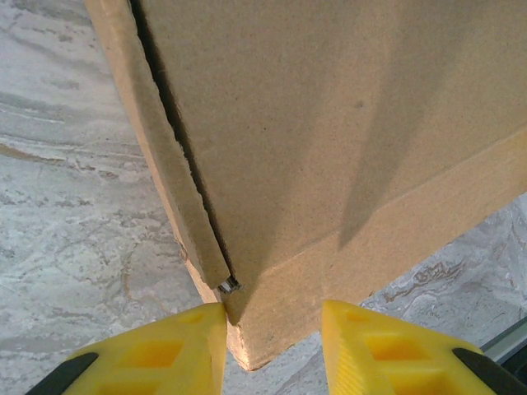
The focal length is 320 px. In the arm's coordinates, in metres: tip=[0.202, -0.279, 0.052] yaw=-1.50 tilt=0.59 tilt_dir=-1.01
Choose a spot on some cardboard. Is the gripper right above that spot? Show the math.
Cardboard: pixel (324, 140)
Spot straight below the gripper: (259, 307)
Offset right in the picture ≈ 0.018 m
Offset up in the picture ≈ 0.051 m
Picture right, in the arm's axes = (cos(yaw), sin(yaw)) = (cos(-1.50), sin(-1.50)) = (0.071, -0.997)
Picture up, in the arm's axes = (-sin(yaw), cos(yaw)) = (0.997, 0.071)
Move = offset right × picture right + offset up × picture up = 0.018 × (0.071, -0.997) + 0.051 × (0.997, 0.071) = (0.052, -0.014) m
New position = tip + move = (0.202, -0.279) + (0.052, -0.014) = (0.254, -0.293) m
Length of the move = √(0.052² + (-0.014)²) = 0.054 m
Lined up (within 0.02 m)? 0.054 ≥ 0.02, so no
